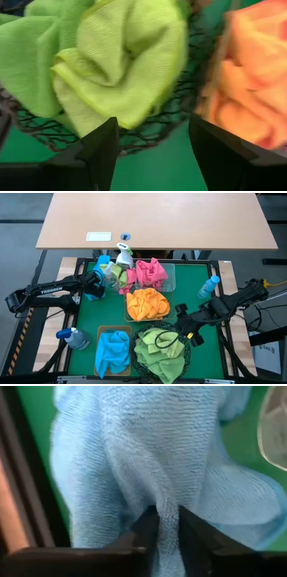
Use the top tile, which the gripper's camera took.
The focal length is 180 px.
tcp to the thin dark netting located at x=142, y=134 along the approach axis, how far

14.4 cm from the fingertips.

